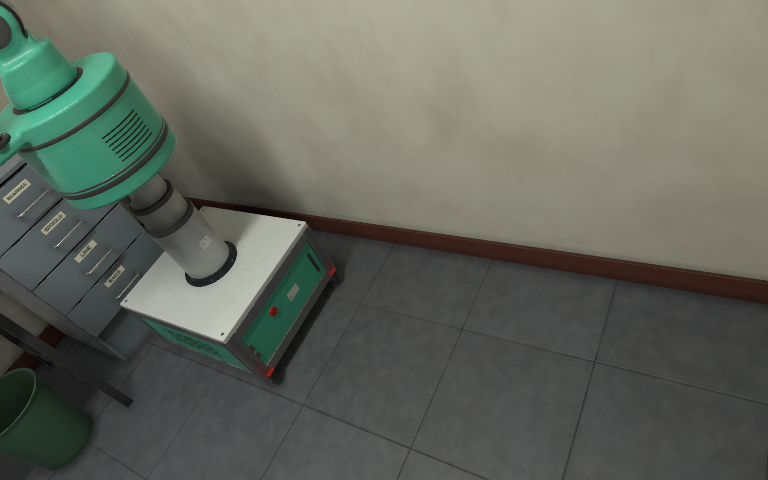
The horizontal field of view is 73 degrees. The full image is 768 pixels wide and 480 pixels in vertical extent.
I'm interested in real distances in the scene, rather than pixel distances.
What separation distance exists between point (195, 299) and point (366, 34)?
3.241ft

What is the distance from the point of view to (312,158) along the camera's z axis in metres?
1.835

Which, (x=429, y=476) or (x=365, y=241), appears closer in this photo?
(x=429, y=476)

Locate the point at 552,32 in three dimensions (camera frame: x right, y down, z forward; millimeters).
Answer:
(352, -433, 1084)

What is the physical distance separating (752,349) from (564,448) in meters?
0.542

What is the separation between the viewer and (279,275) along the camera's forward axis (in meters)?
1.685

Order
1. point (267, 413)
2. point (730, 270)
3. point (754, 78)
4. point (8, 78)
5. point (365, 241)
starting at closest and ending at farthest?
point (754, 78), point (8, 78), point (730, 270), point (267, 413), point (365, 241)

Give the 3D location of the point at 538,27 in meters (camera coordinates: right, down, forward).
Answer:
(0.324, -0.446, 1.089)

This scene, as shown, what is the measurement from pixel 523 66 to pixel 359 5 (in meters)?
0.418

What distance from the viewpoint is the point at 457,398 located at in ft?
4.938

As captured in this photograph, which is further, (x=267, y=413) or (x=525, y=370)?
(x=267, y=413)

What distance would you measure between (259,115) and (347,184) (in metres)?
0.382

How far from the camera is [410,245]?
1.966m

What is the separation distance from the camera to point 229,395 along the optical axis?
179.2 cm

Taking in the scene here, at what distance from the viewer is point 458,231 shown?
1779 millimetres

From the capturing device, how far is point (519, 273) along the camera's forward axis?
172.0 cm

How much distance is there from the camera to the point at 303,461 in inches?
60.53

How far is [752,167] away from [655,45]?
1.183ft

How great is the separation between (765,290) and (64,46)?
8.136 feet

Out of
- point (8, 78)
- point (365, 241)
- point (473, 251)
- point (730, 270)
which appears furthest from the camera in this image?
point (365, 241)

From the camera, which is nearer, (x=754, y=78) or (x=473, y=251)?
(x=754, y=78)

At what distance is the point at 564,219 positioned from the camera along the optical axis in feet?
4.920

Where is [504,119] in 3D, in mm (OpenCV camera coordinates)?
(306, -306, 1317)
